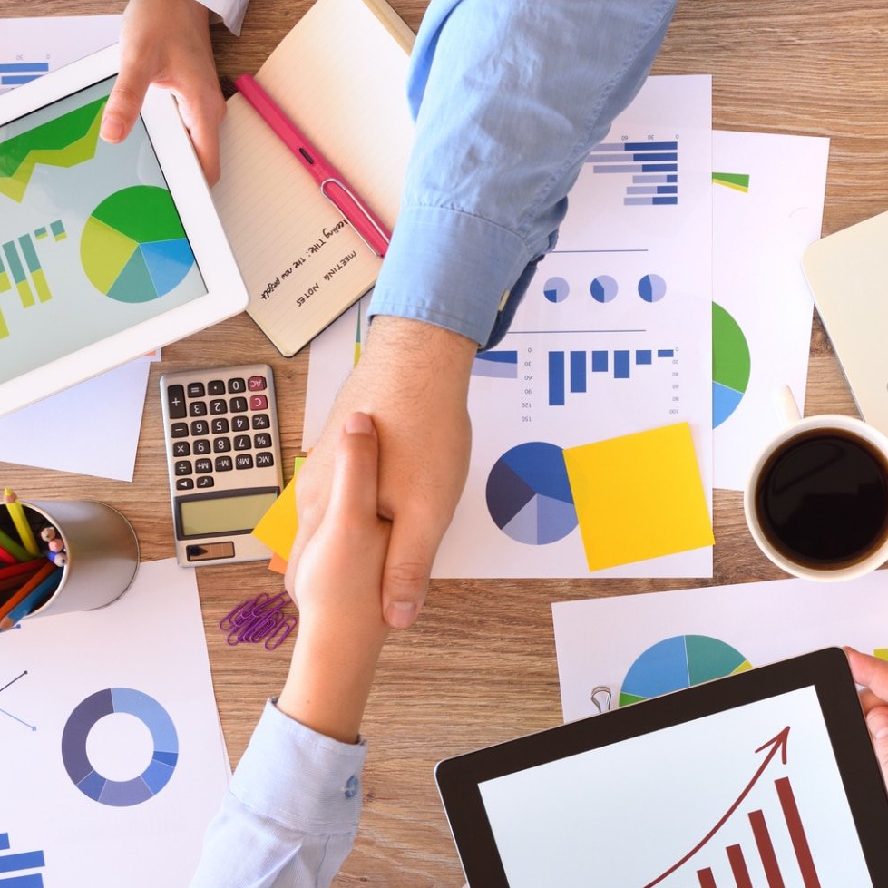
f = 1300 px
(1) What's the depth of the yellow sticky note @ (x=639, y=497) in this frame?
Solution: ~76.1 centimeters
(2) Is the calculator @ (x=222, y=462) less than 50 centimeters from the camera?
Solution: no
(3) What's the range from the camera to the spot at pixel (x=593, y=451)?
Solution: ~76.4 centimeters
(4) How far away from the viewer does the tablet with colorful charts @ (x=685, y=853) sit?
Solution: ~71.7 centimeters
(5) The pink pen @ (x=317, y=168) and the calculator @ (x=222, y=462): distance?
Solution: ~18.2 centimeters
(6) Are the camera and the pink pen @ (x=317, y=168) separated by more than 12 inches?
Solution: yes
